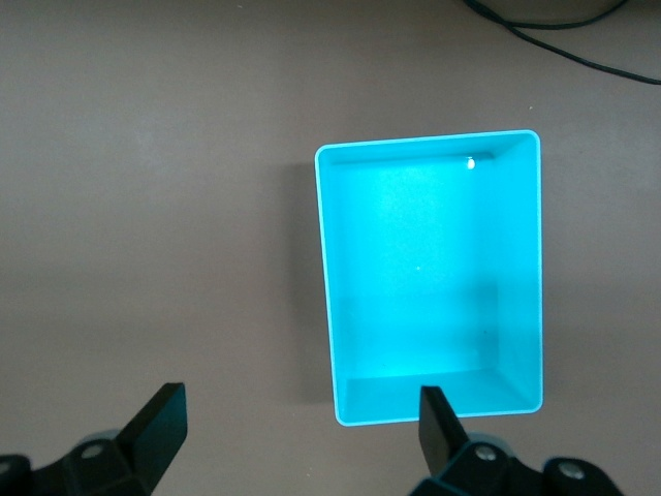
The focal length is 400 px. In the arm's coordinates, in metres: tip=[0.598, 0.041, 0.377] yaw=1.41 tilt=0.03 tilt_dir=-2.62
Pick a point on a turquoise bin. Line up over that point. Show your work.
Turquoise bin: pixel (430, 219)
Where the gripper would land: (325, 282)
Gap right in the picture ≈ 0.136 m
Gap up in the picture ≈ 0.064 m
Picture right, in the arm's axes = (cos(yaw), sin(yaw)) = (cos(1.41), sin(1.41)) = (0.160, 0.987)
Picture up, in the arm's axes = (-sin(yaw), cos(yaw)) = (-0.987, 0.160)
Move = gap right · picture right + gap up · picture up = 0.136 · (0.160, 0.987) + 0.064 · (-0.987, 0.160) = (-0.041, 0.144) m
New position = tip + move = (0.598, 0.041) + (-0.041, 0.144) = (0.557, 0.185) m
Distance to move = √((-0.041)² + 0.144²) = 0.150 m
Lined up already (within 0.02 m)? 0.150 ≥ 0.02, so no
